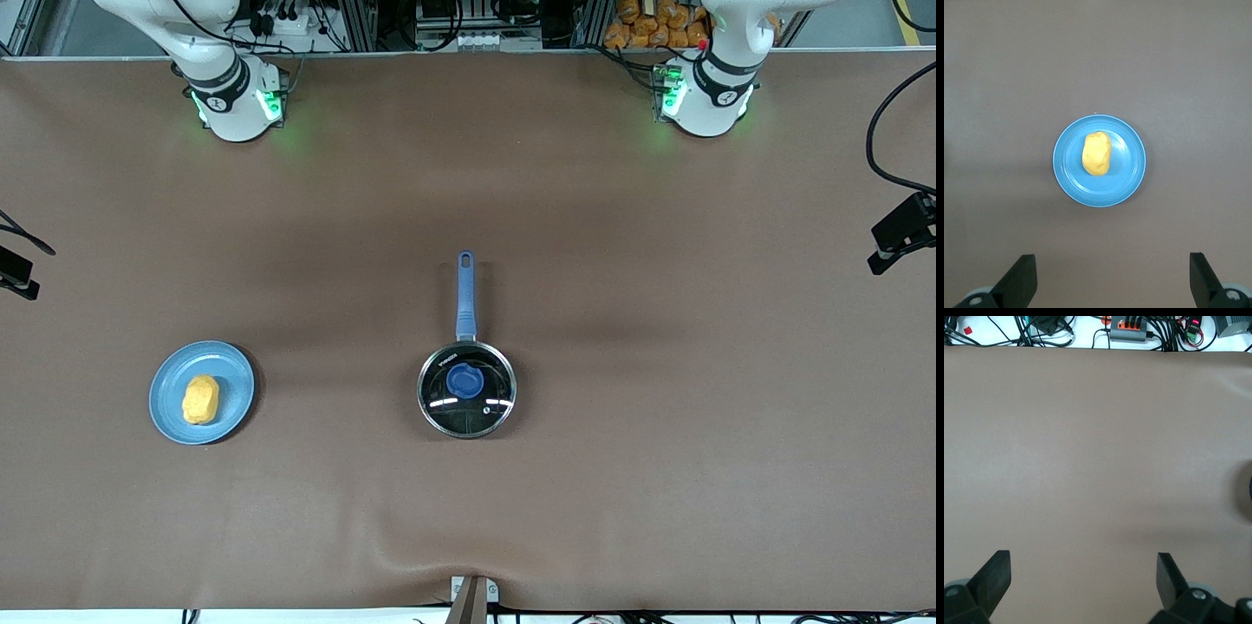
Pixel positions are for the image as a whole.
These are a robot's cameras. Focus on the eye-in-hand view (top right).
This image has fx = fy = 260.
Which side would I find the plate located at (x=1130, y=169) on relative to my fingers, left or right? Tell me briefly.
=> Easy: right.
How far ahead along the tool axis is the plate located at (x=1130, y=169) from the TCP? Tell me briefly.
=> That'd be 16.0 in.
